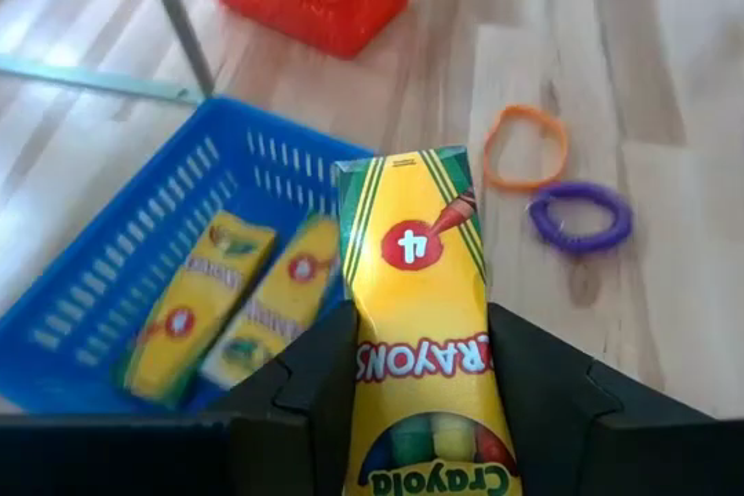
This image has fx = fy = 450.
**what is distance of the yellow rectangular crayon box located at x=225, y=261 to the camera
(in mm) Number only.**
219

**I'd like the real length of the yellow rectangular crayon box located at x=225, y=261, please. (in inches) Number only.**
3.7

